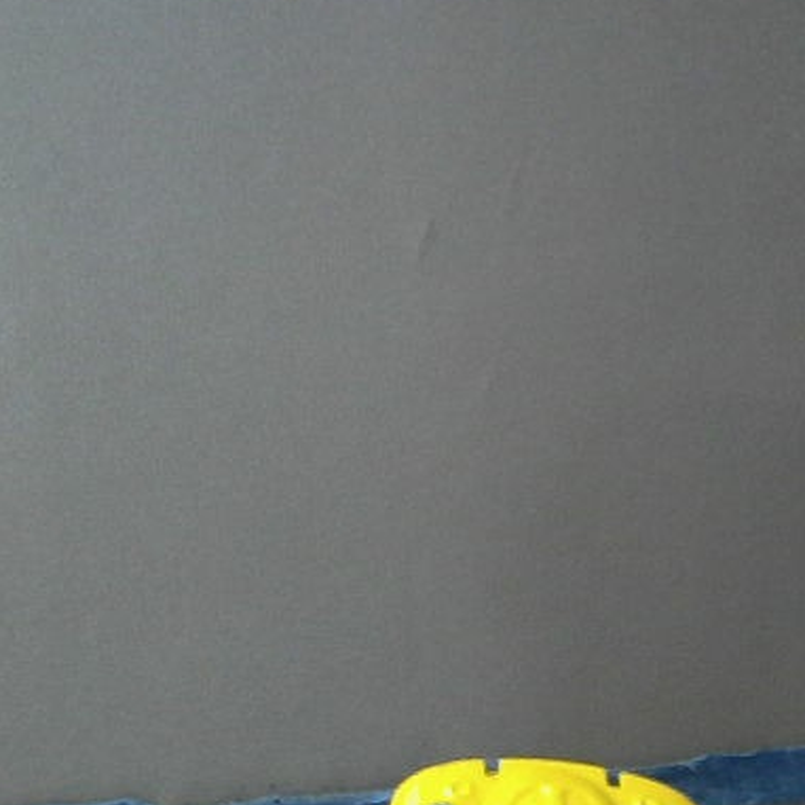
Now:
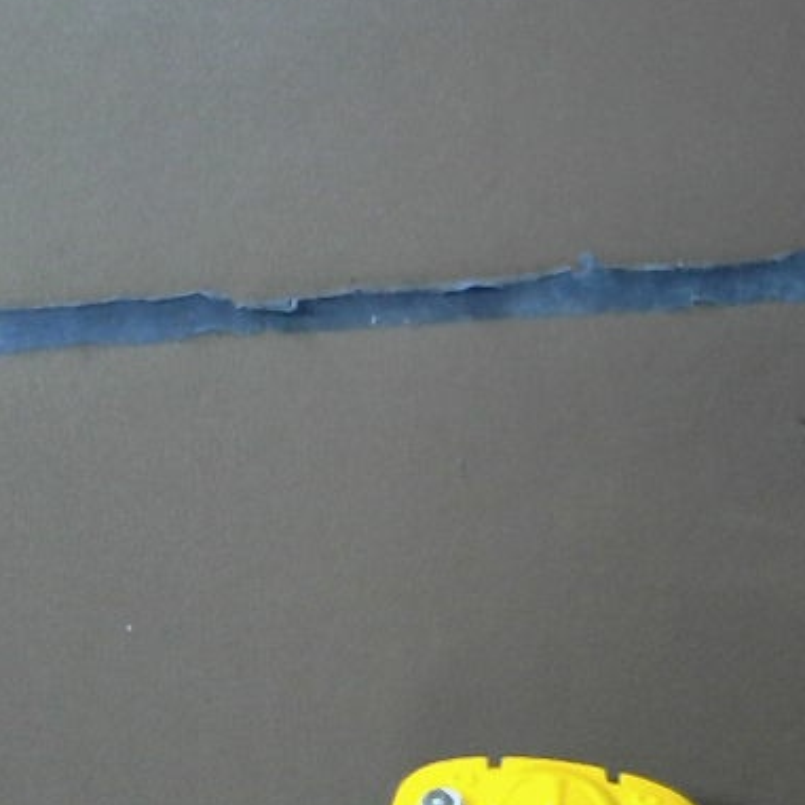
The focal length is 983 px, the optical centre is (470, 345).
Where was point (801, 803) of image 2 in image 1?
out of view
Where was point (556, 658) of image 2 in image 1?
out of view
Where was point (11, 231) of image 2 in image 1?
out of view
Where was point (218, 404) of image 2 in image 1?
out of view
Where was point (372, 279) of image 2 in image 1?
[291, 788]
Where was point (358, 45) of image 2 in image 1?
[265, 527]
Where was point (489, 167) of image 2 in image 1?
[401, 665]
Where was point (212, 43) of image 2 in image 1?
[121, 526]
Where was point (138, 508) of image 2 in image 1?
out of view
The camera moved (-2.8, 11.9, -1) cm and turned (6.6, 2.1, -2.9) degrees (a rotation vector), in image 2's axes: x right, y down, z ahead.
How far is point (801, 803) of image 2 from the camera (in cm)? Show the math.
Match in image 1: out of view, so can't triangulate
Depth ≈ 16.3 cm
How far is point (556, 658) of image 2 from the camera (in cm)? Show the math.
Match in image 1: out of view, so can't triangulate
Depth ≈ 17.1 cm
